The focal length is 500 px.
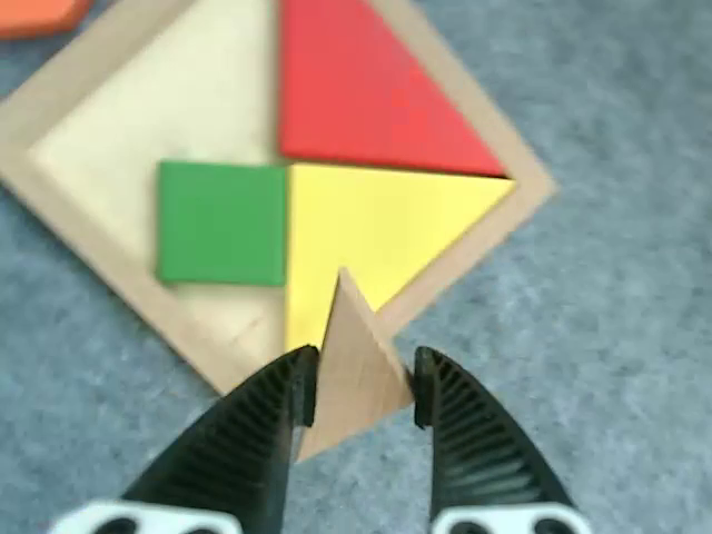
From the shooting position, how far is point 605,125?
0.543 ft

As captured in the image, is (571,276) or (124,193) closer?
(124,193)

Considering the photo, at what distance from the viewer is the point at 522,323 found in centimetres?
16.9

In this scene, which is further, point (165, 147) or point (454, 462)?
point (165, 147)

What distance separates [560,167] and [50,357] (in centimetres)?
16.8

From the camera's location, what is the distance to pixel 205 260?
142 millimetres

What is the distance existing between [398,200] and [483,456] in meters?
0.081

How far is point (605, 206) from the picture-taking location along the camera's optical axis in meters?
0.168

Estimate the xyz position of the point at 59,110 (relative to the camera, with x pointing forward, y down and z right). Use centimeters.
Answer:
(13.6, -4.2, -8.4)

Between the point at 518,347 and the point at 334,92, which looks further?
the point at 518,347

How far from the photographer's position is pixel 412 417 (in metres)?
0.166

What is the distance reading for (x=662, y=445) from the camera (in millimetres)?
181

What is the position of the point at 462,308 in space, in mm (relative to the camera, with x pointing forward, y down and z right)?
(165, 14, 31)

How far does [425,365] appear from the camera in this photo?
4.55 inches

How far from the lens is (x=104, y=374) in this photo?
0.150m

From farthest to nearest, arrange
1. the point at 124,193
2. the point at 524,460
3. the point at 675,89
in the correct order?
the point at 675,89
the point at 124,193
the point at 524,460

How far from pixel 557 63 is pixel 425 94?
0.048 metres

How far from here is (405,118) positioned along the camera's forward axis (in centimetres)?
14.7

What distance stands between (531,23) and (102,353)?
166mm

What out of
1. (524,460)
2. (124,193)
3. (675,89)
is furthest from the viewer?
(675,89)

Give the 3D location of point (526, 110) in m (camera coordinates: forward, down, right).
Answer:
(0.161, -0.050, 0.050)

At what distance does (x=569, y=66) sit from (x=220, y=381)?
146mm

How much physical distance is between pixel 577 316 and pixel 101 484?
0.161m
